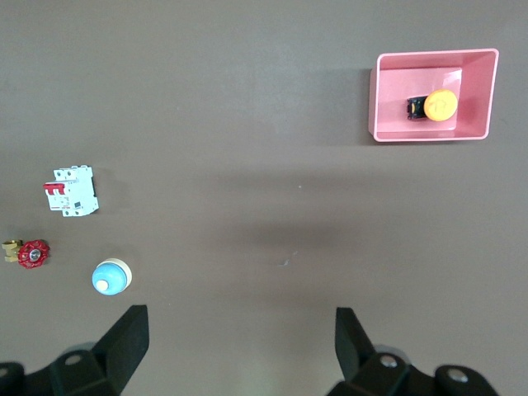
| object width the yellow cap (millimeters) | 40 |
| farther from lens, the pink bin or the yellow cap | pink bin |
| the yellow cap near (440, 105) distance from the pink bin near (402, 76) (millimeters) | 96 |
